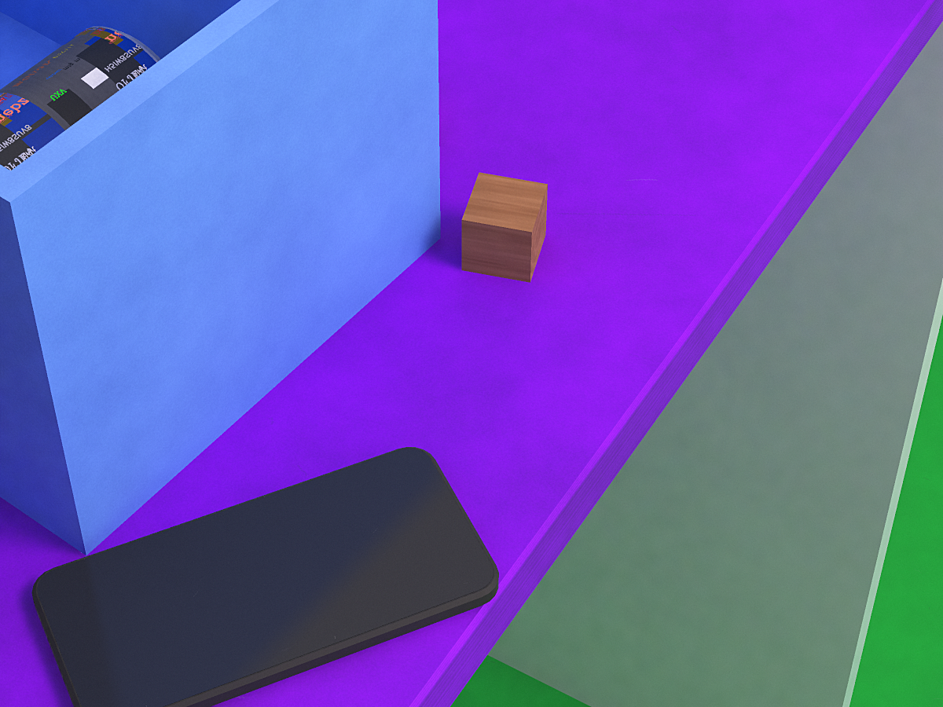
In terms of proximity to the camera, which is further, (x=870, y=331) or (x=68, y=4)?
(x=870, y=331)

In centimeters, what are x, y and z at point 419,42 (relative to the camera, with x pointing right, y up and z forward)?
(-1.9, 11.2, 77.2)

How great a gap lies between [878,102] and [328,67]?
0.313m

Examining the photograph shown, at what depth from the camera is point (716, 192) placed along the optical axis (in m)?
0.876

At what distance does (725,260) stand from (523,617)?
0.857 meters

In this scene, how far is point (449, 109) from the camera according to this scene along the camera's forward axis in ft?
2.985

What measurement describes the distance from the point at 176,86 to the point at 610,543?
0.923 meters

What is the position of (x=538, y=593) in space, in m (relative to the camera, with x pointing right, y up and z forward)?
(0.051, -0.183, 1.635)

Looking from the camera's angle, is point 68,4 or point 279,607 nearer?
point 279,607

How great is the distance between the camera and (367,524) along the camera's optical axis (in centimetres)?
75.0

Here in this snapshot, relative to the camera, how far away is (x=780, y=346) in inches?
51.51

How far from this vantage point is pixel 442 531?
748 mm

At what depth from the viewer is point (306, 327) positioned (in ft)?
2.634

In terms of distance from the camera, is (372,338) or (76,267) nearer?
(76,267)

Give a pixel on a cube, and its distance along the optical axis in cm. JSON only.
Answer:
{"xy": [504, 227], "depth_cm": 82.2}

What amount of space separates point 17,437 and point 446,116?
26.4 centimetres

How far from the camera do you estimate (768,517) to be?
4.673 ft

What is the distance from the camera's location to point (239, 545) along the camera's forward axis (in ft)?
2.439
